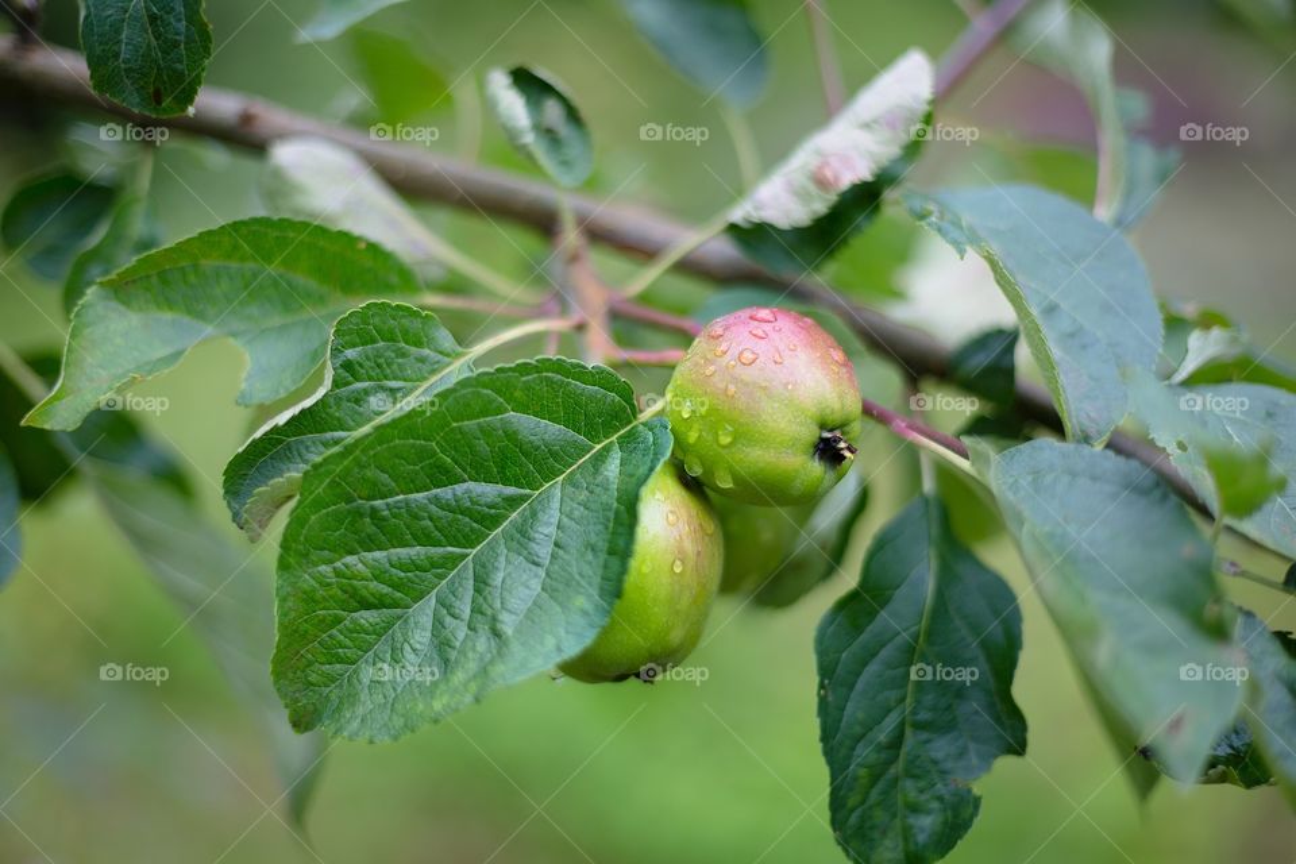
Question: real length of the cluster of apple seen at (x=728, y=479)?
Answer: 2.7 inches.

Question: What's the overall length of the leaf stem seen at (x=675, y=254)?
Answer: 1.2 inches.

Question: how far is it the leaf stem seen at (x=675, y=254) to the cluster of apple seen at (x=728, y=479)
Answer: 3.5 inches.

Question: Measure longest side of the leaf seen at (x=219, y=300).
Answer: 3.0 inches.

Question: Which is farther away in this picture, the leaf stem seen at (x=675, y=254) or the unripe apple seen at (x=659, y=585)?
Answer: The leaf stem.

